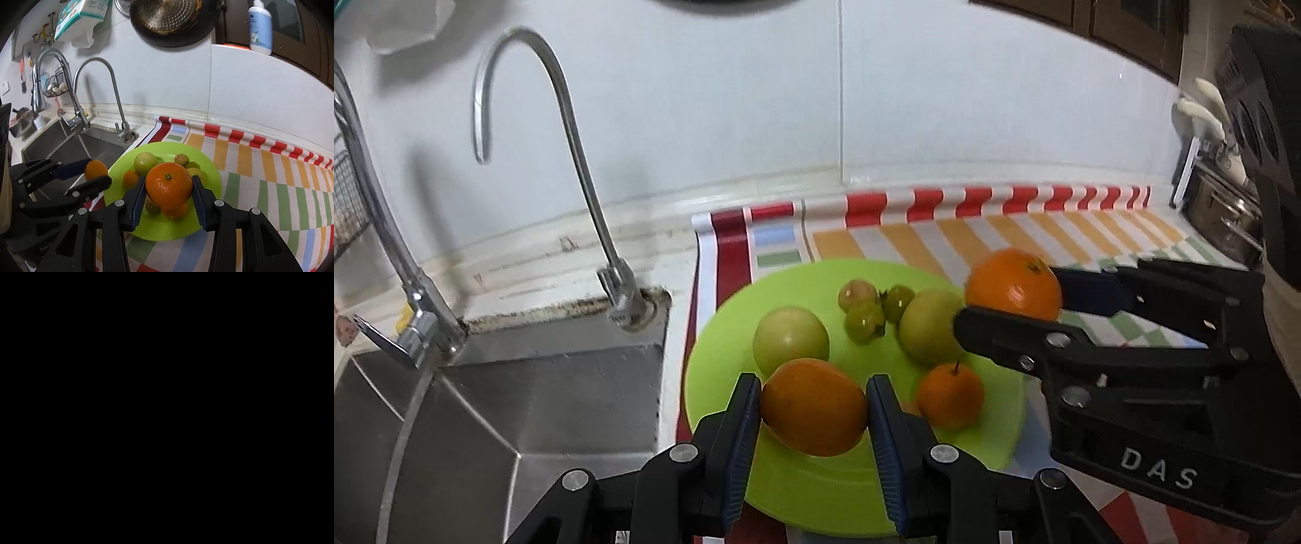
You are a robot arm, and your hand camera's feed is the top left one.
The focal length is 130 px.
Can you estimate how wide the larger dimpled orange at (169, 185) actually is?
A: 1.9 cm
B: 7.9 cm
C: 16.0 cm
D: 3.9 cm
D
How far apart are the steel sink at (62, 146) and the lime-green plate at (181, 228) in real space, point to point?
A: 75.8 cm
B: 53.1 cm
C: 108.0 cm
B
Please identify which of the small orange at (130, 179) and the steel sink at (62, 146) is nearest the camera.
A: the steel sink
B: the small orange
B
